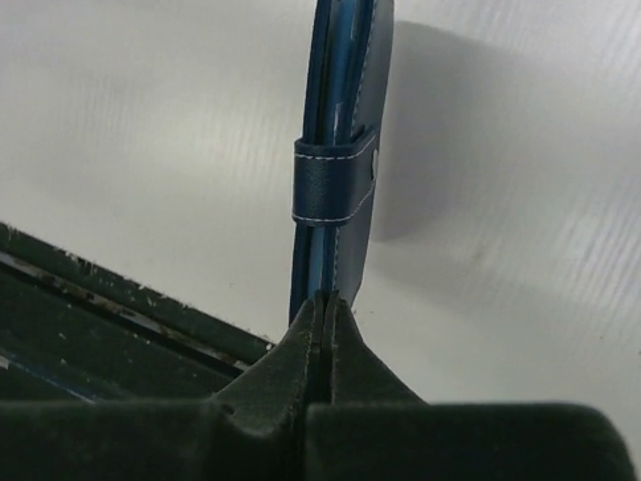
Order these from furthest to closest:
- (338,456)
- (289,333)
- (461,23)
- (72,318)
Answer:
1. (72,318)
2. (461,23)
3. (289,333)
4. (338,456)

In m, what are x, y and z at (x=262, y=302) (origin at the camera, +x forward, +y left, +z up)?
(0.270, 0.029, -0.032)

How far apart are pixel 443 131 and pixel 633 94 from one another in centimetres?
7.2

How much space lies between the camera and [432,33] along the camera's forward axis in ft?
0.668

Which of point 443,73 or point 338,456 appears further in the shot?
point 443,73

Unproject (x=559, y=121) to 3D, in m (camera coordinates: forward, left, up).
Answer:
(0.197, -0.093, 0.047)

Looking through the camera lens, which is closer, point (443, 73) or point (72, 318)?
point (443, 73)

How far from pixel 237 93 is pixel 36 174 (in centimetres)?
13.6

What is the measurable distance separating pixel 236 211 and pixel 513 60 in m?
0.143

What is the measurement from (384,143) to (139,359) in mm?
198

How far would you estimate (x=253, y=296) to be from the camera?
0.889 ft

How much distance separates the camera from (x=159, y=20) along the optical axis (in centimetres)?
24.2

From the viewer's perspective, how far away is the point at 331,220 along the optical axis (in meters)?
0.136

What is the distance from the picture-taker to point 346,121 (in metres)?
0.133

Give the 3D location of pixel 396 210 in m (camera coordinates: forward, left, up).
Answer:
(0.231, -0.034, 0.014)

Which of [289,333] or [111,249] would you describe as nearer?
[289,333]

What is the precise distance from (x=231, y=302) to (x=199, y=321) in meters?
0.029

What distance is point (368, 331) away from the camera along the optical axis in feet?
0.835

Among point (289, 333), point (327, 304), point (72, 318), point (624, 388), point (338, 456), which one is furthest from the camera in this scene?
point (72, 318)

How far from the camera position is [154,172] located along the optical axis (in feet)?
0.881

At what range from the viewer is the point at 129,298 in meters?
0.305

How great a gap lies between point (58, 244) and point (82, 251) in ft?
0.055

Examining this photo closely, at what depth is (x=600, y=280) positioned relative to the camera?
0.210 meters
